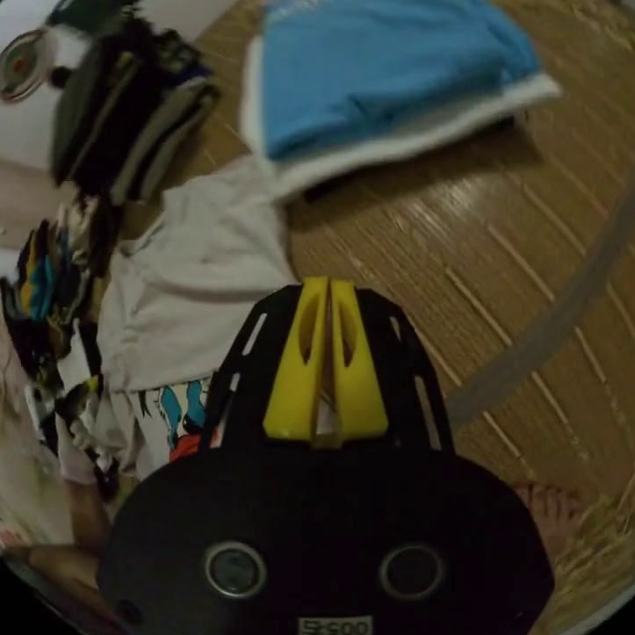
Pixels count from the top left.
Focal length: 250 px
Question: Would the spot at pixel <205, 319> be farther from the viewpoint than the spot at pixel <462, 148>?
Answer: Yes.

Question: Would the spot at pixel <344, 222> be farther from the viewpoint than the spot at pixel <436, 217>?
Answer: Yes.

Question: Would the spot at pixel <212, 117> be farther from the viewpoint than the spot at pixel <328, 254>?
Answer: Yes.

